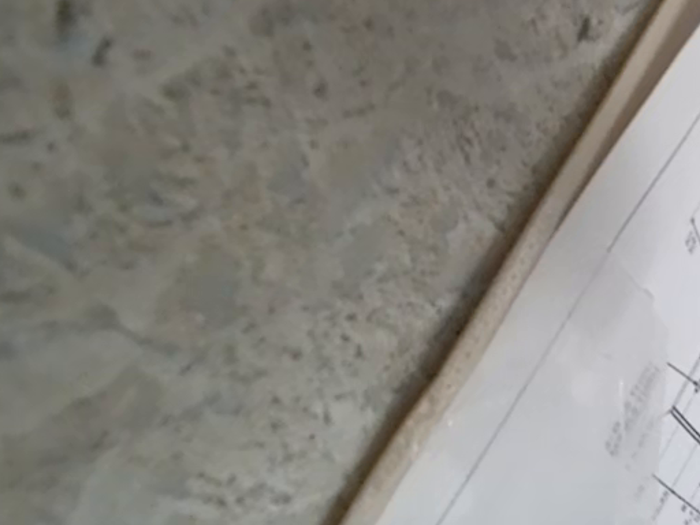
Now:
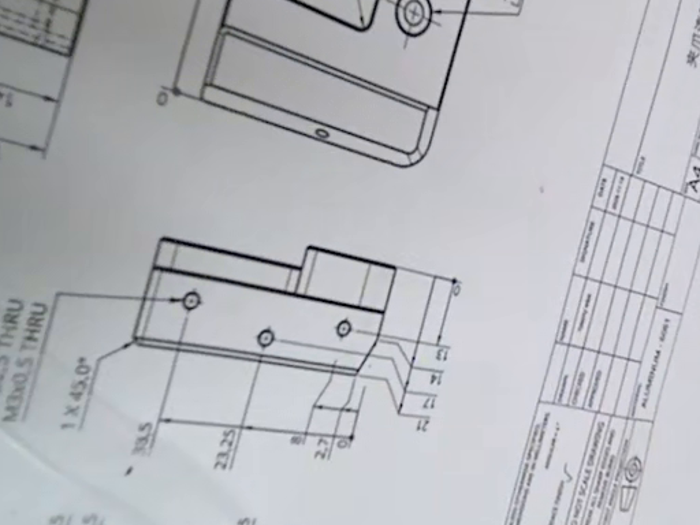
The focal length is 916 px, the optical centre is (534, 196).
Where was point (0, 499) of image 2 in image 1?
[598, 523]
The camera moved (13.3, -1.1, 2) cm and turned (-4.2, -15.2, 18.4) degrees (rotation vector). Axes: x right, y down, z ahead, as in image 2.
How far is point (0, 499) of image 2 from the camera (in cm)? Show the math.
Same point in image 1: (598, 523)
Lens distortion: small, but non-square pixels can throw off triangulation
Estimated depth ≈ 12.2 cm
